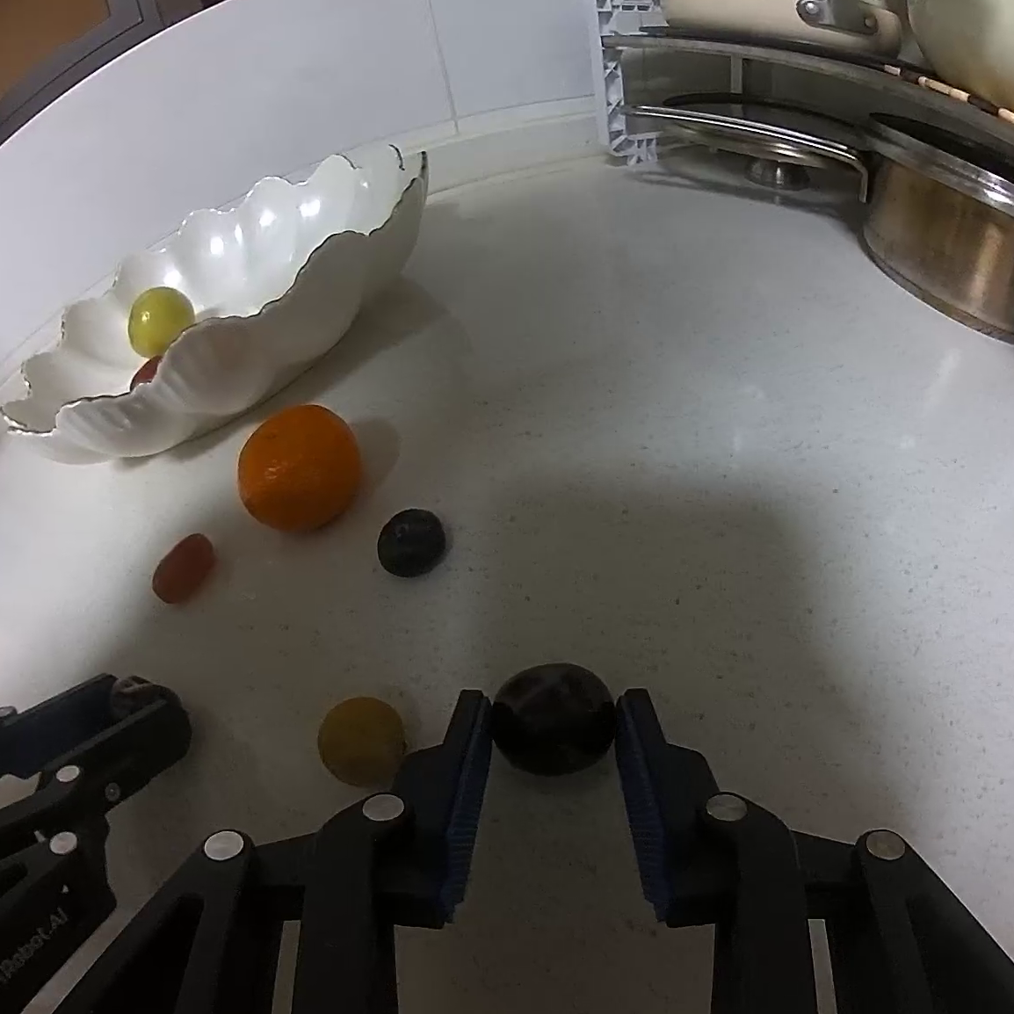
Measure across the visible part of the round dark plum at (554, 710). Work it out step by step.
Real span ~ 2.6 cm
Edge pixels: (554, 663), (554, 776)
Span in the image = 776 - 663 = 113 px
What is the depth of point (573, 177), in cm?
36.9
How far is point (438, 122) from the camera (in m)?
0.341
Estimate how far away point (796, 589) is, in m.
0.148
